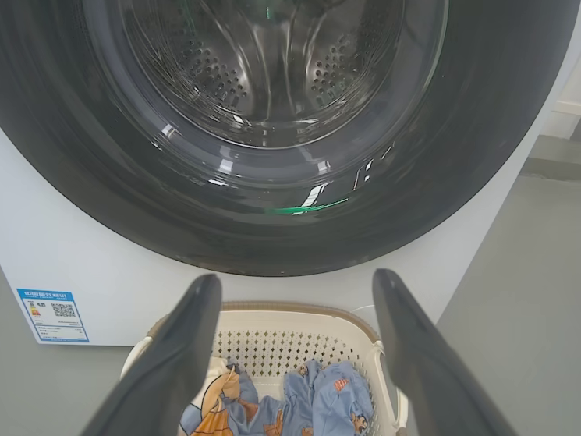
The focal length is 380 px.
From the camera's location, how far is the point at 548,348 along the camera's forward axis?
0.657m

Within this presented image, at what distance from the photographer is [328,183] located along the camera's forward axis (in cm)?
39.5

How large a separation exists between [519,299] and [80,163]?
781mm

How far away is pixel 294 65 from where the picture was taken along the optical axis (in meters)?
0.378

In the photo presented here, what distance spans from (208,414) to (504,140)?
39.6cm

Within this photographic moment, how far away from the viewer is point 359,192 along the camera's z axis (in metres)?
0.382

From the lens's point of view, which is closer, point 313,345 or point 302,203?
point 302,203

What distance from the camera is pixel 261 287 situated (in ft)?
1.632

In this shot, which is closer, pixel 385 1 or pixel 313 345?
pixel 385 1

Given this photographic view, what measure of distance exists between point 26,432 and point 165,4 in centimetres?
50.5

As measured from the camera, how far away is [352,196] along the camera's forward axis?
0.384 metres

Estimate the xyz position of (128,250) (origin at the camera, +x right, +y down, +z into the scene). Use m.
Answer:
(-0.182, 0.037, 0.444)

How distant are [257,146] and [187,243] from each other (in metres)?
0.126

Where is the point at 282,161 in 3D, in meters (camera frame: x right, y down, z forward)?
(-0.008, -0.061, 0.415)

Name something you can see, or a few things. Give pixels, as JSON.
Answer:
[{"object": "clothes", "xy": [308, 418]}]

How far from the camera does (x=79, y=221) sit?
415 mm

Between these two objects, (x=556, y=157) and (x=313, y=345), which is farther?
(x=556, y=157)

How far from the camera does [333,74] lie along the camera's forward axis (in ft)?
1.255
